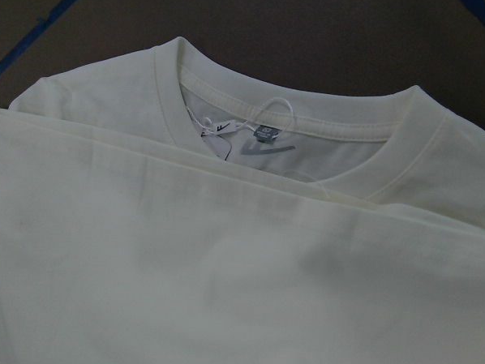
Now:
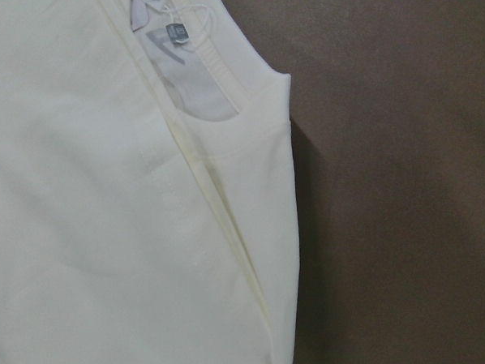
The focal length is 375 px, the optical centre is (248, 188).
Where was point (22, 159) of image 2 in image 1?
out of view
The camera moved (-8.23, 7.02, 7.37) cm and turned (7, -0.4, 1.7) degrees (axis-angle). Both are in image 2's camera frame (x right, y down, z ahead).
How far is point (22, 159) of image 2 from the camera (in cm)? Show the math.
Same point in image 1: out of view, so can't triangulate
Depth ≈ 27.4 cm
